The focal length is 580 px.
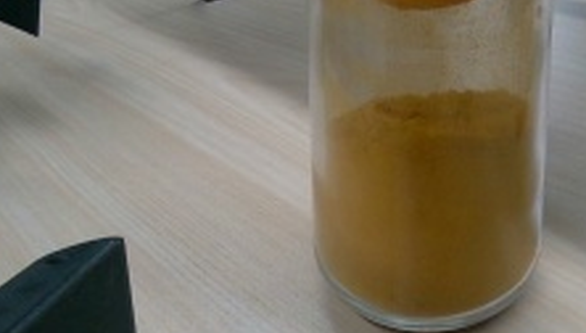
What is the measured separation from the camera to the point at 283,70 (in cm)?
38.6

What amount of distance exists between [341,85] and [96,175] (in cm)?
17.9

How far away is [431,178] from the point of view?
6.52 inches

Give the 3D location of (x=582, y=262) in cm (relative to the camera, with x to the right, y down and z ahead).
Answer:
(11.0, 3.6, 20.6)

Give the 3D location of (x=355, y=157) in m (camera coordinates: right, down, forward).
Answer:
(0.019, -0.003, 0.172)

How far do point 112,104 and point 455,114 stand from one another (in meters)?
0.264

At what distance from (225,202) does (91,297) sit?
0.612 feet

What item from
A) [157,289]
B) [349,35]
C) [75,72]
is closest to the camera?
[349,35]

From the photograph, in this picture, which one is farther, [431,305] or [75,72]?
[75,72]

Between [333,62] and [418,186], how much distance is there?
4.3 cm

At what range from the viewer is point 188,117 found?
34.5 centimetres

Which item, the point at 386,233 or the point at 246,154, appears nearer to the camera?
the point at 386,233

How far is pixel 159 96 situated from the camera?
372mm

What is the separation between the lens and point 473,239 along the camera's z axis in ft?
0.571

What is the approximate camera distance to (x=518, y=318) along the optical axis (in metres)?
0.188

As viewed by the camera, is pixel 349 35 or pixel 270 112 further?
pixel 270 112

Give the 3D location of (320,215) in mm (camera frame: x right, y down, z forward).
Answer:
(10, 17, 196)

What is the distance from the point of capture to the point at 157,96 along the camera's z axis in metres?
0.373

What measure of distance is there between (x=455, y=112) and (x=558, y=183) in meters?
0.121

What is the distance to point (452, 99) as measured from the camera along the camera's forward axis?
0.157 meters

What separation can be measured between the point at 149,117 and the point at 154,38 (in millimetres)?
134

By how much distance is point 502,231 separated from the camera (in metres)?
0.176

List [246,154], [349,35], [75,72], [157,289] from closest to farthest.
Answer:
[349,35], [157,289], [246,154], [75,72]
